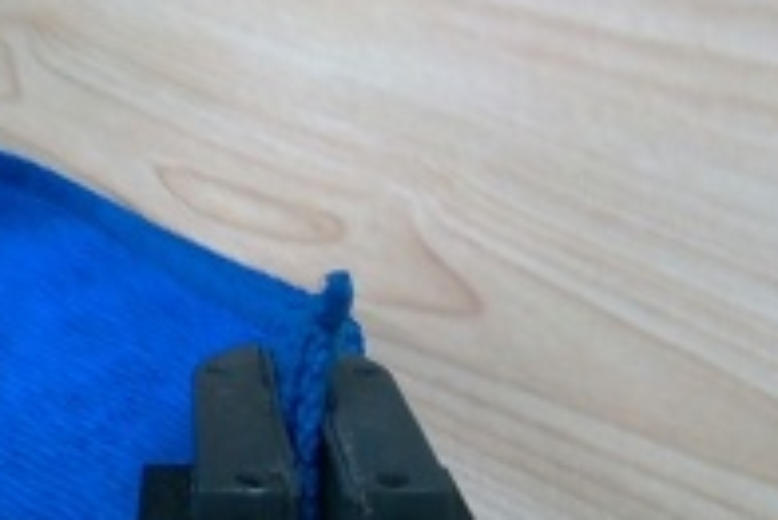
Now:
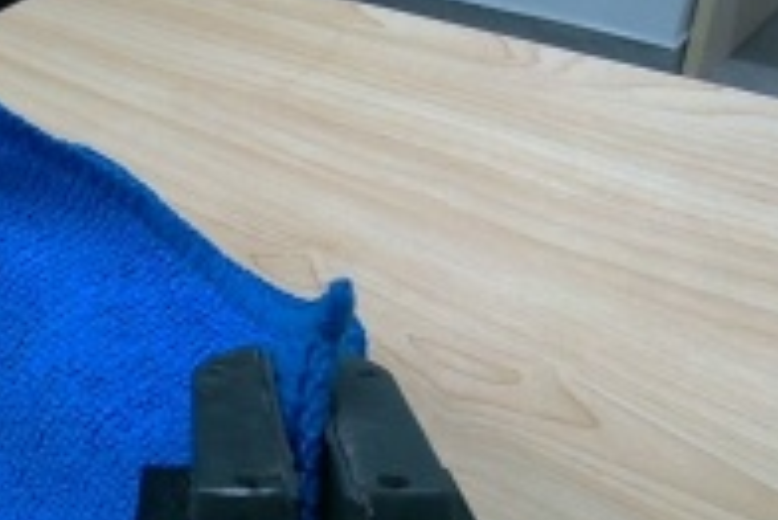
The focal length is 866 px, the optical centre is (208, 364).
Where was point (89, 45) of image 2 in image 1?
out of view
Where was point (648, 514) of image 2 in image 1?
[574, 485]
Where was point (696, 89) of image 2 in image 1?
out of view
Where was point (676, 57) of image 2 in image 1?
out of view
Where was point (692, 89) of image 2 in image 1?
out of view
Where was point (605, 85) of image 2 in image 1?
out of view
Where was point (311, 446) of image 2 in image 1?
on the gripper
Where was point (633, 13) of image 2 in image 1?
out of view
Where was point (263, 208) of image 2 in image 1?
out of view
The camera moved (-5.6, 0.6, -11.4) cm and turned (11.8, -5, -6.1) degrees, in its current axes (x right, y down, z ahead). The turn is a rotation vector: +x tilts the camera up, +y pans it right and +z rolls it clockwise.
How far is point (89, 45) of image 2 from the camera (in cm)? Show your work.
Match in image 1: out of view, so can't triangulate
Depth ≈ 45.9 cm
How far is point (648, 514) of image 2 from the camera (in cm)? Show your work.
Match in image 1: (574, 485)
Lens distortion: small
With the camera's turn undone = (574, 485) rotated by (-11.8, 5, 6.1) degrees = (665, 732)
Disparity in y = 732 - 514 = 218 px
Pixels from centre = 732 - 364 = 368 px
Depth = (focal length × move down - pixels from centre × move ahead) / disparity = (866 × 0.6 - 368 × (-11.4)) / 218 = (519.6 - (-4195.2)) / 218 = 4714.8 / 218 = 21.6 cm
